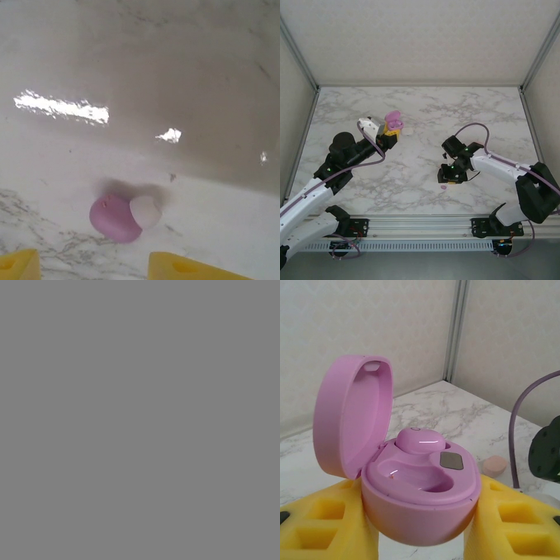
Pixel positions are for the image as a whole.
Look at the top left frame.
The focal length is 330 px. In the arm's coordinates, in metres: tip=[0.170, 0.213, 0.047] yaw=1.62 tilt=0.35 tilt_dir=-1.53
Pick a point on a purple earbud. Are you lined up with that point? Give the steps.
Purple earbud: pixel (117, 218)
Going straight down, the gripper lands at: (129, 190)
Gap right in the image ~ -0.002 m
Gap up in the image ~ -0.008 m
Image right, in the arm's axes = (cos(yaw), sin(yaw)) = (cos(1.62), sin(1.62)) = (-0.049, 0.999)
Image up, in the arm's axes = (-sin(yaw), cos(yaw)) = (-0.999, -0.049)
Move = gap right * image right + gap up * image up = -0.002 * (-0.049, 0.999) + (-0.008) * (-0.999, -0.049) = (0.008, -0.002) m
Goal = tip + move = (0.170, 0.213) + (0.008, -0.002) = (0.178, 0.211) m
Length of the move = sqrt(0.008**2 + (-0.002)**2) = 0.008 m
Lined up (within 0.02 m)? 0.008 < 0.02, so yes
